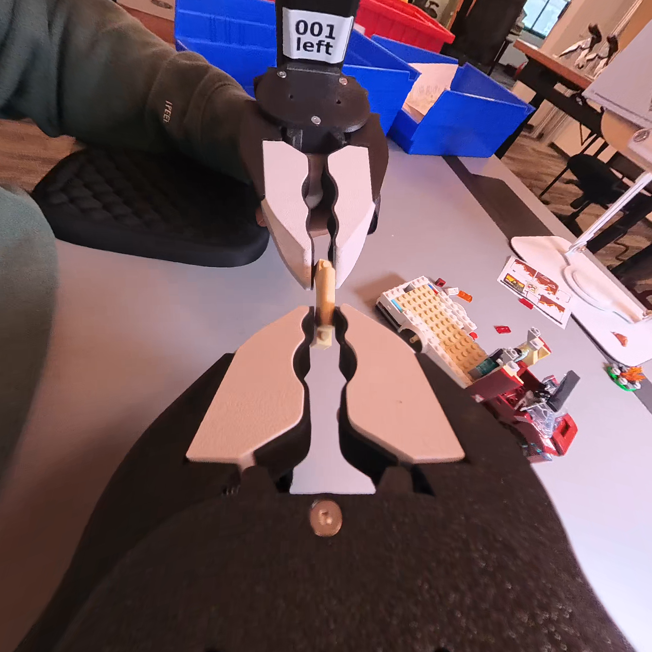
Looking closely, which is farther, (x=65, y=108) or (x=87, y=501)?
(x=65, y=108)

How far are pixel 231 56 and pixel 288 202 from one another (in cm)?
46.2

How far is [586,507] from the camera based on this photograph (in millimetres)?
215

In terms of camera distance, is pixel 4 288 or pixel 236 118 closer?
pixel 4 288

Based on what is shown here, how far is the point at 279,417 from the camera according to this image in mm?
73

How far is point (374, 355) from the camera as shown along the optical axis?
0.311 feet

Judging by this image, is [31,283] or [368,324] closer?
[368,324]

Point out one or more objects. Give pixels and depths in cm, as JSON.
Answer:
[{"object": "partly built lego vehicle", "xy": [469, 356], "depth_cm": 24.2}, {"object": "sticker sheet", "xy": [532, 292], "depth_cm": 36.4}]

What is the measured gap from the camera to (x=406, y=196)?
1.359ft

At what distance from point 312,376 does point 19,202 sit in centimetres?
22.5

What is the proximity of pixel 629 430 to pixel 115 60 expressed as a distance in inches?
23.06

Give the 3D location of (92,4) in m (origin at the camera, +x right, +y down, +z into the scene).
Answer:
(-0.190, -0.262, 0.223)

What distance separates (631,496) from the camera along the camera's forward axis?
0.232 metres

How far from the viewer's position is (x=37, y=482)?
0.138 meters

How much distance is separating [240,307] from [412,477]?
0.638 ft

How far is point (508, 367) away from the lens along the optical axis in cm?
19.2

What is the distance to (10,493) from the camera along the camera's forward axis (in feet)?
0.437

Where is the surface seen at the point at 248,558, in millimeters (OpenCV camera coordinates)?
(-13, 38, 45)
